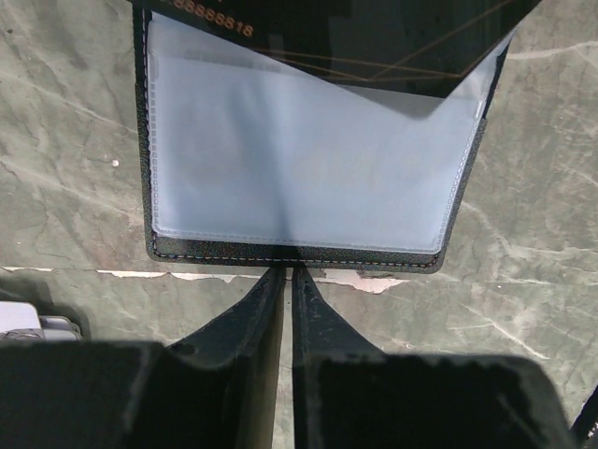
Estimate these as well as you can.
closer to viewer pixel (368, 147) vs pixel (45, 277): Pixel (368, 147).
pixel (291, 114) distance from pixel (368, 147): 2.4 centimetres.
lens-to-pixel (89, 98) distance: 12.1 centimetres.
pixel (247, 182) z-depth: 12.1 centimetres.
